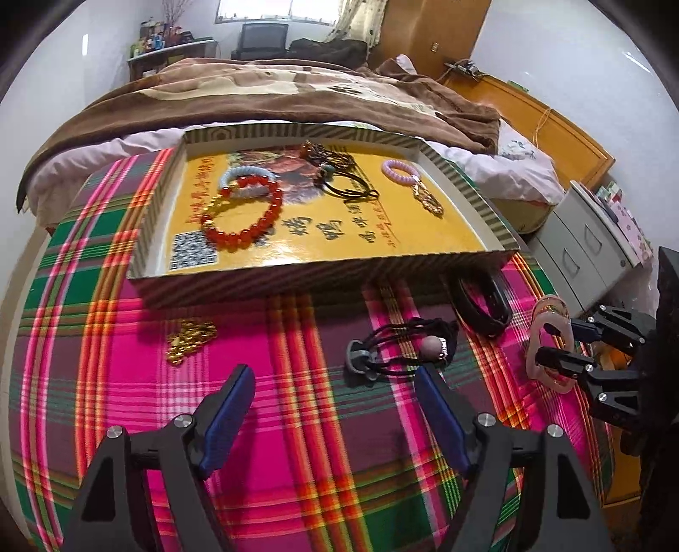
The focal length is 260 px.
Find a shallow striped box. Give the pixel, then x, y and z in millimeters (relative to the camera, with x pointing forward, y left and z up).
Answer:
(296, 280), at (158, 25, 11)

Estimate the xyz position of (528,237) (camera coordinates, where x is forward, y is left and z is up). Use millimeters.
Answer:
(862, -808, 251)

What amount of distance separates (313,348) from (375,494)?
0.10 metres

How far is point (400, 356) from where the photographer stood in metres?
0.16

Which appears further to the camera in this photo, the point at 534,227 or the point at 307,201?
the point at 534,227

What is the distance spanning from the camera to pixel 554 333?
0.545 feet

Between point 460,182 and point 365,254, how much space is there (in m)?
0.19

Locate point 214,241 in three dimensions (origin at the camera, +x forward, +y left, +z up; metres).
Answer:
(0.179, 0.093, 0.042)

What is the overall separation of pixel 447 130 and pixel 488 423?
98.1 cm

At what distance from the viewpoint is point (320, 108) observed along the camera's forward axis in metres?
0.54

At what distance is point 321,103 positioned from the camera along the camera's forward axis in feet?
1.97

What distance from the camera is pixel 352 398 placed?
142 mm

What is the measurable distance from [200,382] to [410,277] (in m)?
0.17

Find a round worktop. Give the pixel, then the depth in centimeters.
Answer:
(296, 425), 12.7 centimeters

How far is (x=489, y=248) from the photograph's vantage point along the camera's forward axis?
9.92 inches

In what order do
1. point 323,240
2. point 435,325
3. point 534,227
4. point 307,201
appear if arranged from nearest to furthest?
point 435,325 → point 323,240 → point 307,201 → point 534,227

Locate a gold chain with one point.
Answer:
[188, 339]

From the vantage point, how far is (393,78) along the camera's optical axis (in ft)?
4.24

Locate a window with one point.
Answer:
[255,9]

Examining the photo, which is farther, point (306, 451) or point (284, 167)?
point (284, 167)

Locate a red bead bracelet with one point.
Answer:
[244, 215]

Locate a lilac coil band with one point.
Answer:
(399,169)

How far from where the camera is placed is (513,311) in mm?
212
